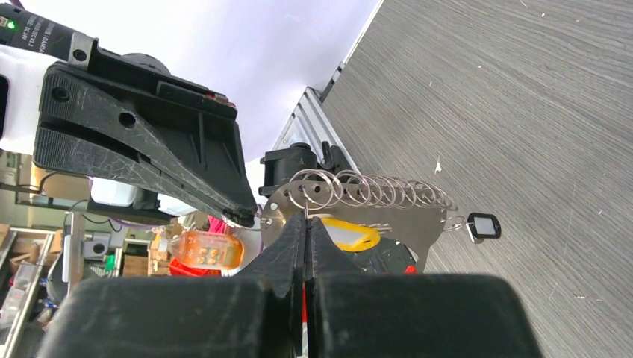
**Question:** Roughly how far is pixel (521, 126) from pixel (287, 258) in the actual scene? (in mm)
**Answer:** 331

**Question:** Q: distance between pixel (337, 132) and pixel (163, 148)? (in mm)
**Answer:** 464

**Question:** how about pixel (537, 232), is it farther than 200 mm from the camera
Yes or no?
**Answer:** Yes.

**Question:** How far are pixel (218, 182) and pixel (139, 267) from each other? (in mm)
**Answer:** 4252

